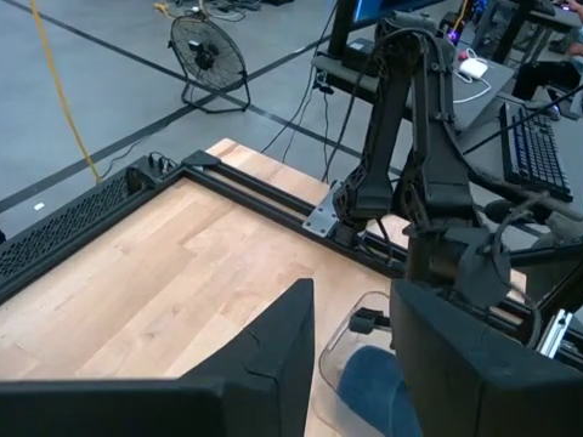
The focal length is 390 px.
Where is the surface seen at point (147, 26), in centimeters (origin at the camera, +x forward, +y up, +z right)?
(364.6, 175.9, -131.2)

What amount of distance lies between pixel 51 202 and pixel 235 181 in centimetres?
145.2

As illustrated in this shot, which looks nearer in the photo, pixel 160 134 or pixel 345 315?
pixel 345 315

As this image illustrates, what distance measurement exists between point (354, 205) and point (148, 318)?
36.9 centimetres

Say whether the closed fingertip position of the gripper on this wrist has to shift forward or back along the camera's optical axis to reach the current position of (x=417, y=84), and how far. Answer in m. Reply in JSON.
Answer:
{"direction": "forward", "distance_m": 0.378}

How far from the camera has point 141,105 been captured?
265.6cm

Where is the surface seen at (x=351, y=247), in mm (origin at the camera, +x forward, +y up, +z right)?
(744, -54, 115)

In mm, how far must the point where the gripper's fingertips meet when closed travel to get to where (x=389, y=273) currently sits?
648

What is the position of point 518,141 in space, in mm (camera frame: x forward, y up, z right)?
(1031, 209, 613)

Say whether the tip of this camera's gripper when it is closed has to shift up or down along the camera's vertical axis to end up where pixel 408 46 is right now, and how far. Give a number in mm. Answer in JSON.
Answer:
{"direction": "up", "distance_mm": 242}

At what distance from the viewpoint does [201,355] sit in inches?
22.19

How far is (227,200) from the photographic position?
0.816 meters

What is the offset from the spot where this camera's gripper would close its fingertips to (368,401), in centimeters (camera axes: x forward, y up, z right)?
(39.1, -21.6, 8.5)

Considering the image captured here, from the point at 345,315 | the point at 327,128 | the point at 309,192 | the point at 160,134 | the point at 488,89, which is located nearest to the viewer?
the point at 345,315

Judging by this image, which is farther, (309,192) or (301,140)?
(301,140)

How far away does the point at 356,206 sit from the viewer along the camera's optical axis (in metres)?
0.663

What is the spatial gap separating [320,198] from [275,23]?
4.074m

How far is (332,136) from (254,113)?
1.913 ft

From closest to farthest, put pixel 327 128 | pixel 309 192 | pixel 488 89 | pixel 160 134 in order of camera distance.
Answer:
pixel 309 192, pixel 488 89, pixel 160 134, pixel 327 128

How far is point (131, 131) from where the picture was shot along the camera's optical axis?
2415mm

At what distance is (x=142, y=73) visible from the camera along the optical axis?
298.8 cm

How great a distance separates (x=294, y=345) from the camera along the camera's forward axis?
7.0cm

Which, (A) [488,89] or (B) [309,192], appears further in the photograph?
(A) [488,89]

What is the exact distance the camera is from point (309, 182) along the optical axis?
2.956ft

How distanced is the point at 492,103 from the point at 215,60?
1.950 meters

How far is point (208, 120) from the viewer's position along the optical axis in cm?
266.1

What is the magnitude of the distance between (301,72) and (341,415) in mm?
3361
